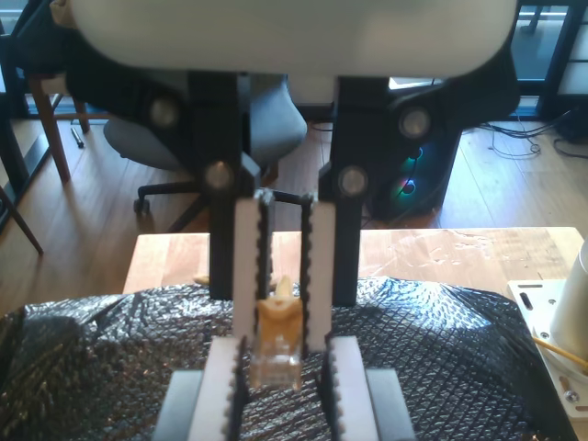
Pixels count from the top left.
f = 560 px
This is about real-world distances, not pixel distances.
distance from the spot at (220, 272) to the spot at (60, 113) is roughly 2.35 meters
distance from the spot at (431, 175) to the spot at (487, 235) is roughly 1.15 meters
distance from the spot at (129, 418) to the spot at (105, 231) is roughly 1.57 meters
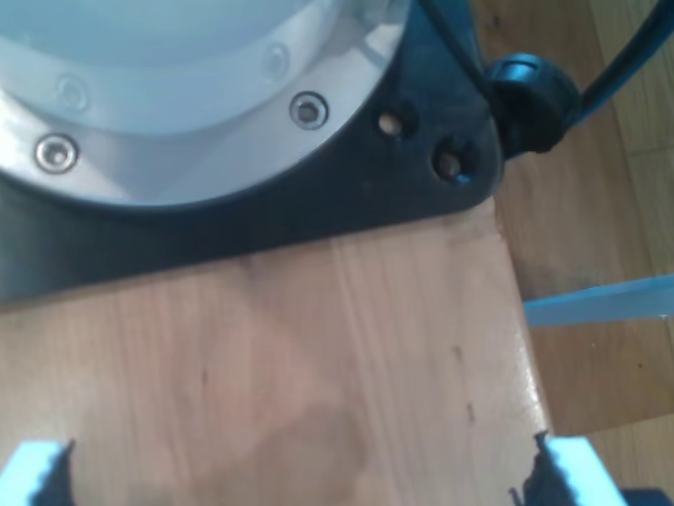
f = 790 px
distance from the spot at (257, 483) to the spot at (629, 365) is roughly 0.97 meters
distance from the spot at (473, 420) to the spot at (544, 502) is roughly 0.07 meters
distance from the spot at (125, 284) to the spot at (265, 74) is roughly 0.08 meters
